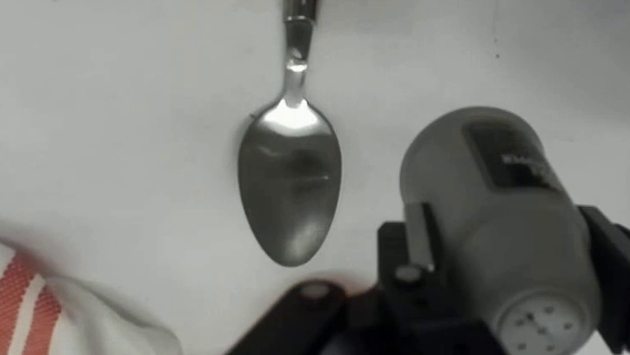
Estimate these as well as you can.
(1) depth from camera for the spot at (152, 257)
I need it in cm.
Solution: 25.9 cm
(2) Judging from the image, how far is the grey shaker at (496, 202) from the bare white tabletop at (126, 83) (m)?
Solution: 0.147 m
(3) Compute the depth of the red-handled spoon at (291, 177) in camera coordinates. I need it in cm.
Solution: 24.1 cm
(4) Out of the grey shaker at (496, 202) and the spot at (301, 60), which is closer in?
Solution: The grey shaker at (496, 202)
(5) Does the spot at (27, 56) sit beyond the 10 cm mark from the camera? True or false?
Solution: True
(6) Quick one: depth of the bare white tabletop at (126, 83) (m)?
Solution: 0.226 m
